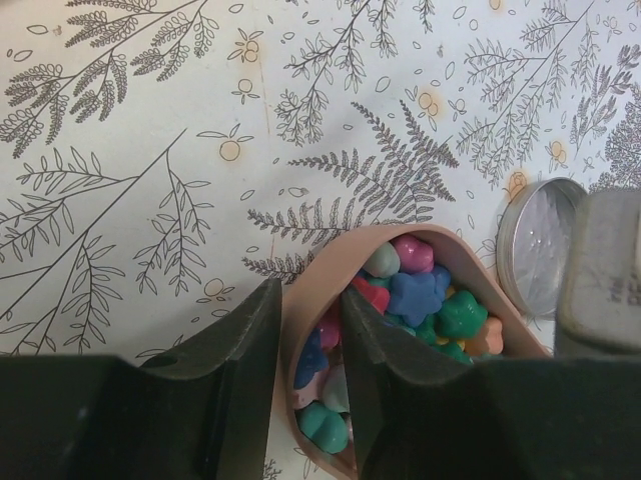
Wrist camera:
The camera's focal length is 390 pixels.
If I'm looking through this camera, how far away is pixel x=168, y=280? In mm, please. approximately 152 mm
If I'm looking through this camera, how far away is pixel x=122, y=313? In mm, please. approximately 145 mm
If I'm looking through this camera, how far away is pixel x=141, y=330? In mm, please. approximately 148 mm
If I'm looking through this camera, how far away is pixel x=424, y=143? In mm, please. approximately 202 mm
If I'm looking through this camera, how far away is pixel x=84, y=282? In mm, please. approximately 139 mm
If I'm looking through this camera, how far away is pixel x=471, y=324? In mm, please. approximately 174 mm
